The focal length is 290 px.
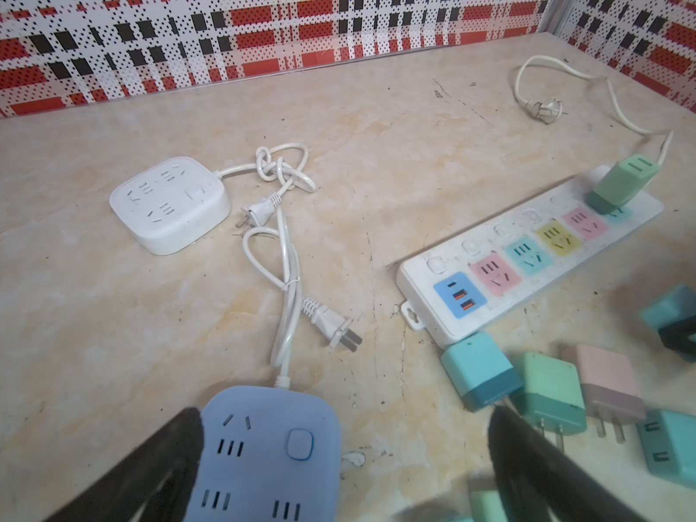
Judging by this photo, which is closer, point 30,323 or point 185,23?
point 30,323

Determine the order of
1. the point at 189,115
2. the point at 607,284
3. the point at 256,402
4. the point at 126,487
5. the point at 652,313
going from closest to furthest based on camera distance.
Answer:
1. the point at 126,487
2. the point at 256,402
3. the point at 652,313
4. the point at 607,284
5. the point at 189,115

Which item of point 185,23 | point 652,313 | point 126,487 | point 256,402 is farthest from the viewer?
point 185,23

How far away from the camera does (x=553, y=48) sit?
2.032 feet

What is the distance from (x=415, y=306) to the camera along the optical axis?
265 mm

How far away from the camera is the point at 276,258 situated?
0.995ft

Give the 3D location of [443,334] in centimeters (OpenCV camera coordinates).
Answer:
(7.7, 5.5, 24.0)

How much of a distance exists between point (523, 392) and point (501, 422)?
6.37 inches

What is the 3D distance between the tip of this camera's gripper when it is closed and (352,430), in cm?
14.4

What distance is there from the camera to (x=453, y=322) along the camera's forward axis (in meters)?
0.239

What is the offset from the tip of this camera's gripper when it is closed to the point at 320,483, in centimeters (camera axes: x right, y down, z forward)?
(-1.5, 7.7, 8.3)

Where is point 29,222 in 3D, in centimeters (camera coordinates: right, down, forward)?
(-35.2, -4.0, 31.7)

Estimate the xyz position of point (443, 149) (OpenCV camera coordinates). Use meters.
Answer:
(0.134, -0.146, 0.412)

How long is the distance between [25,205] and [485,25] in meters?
0.869

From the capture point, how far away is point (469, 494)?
0.670ft

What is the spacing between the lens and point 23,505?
0.191 meters

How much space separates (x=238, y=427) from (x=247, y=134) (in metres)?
0.361

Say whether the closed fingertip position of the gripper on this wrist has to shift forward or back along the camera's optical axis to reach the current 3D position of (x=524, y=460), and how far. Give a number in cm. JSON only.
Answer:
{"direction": "back", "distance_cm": 1.9}

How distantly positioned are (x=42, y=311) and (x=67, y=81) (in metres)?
0.401

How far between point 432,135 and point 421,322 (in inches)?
11.21

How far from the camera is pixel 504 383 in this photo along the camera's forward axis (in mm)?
219

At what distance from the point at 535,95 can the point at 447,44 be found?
268mm

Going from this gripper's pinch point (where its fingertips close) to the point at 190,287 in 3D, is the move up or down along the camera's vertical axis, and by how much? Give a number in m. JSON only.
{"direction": "up", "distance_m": 0.026}

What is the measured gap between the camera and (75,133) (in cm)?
40.4

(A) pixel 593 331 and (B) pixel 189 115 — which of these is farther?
(B) pixel 189 115

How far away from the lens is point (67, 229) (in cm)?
31.4
